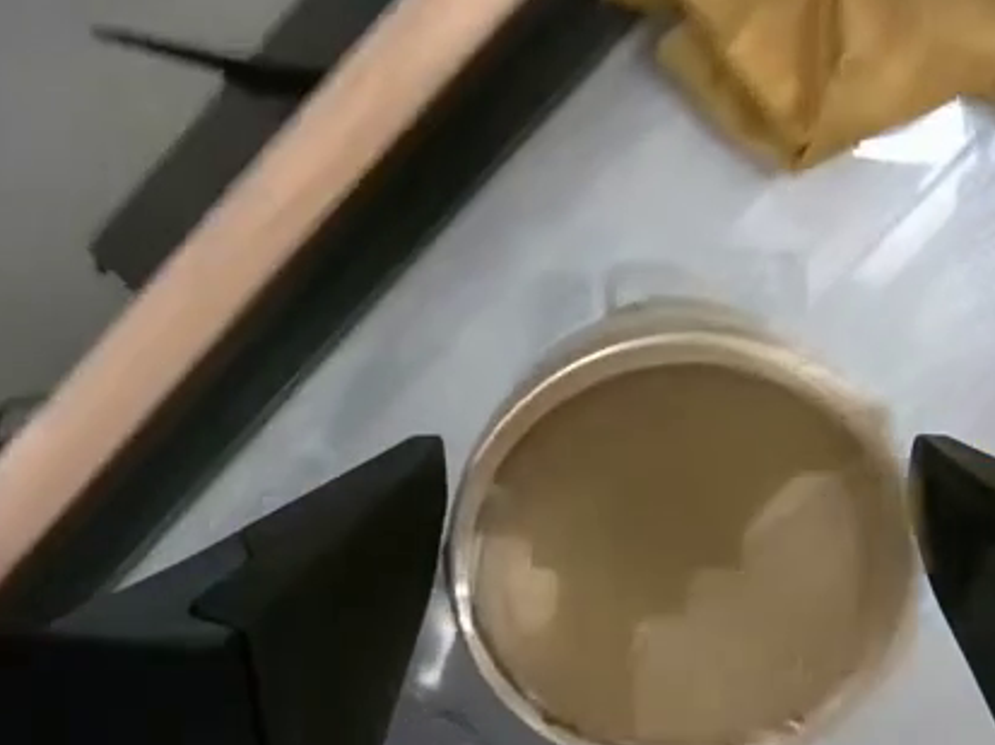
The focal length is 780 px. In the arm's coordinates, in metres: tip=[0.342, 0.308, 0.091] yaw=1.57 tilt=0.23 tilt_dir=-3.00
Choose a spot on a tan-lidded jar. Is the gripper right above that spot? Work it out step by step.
Tan-lidded jar: at (678, 526)
Where the gripper would land: (686, 475)
Gap right in the image: about -0.002 m
Gap up in the image: about -0.003 m
Image right, in the arm's axes = (cos(yaw), sin(yaw)) = (cos(1.57), sin(1.57)) = (0.001, 1.000)
Image up, in the arm's axes = (-sin(yaw), cos(yaw)) = (-1.000, 0.001)
Move = gap right * image right + gap up * image up = -0.002 * (0.001, 1.000) + (-0.003) * (-1.000, 0.001) = (0.003, -0.002) m
Goal = tip + move = (0.342, 0.308) + (0.003, -0.002) = (0.345, 0.306) m
Length of the move = sqrt(0.003^2 + (-0.002)^2) = 0.004 m
Lined up (within 0.02 m)? 0.004 < 0.02, so yes
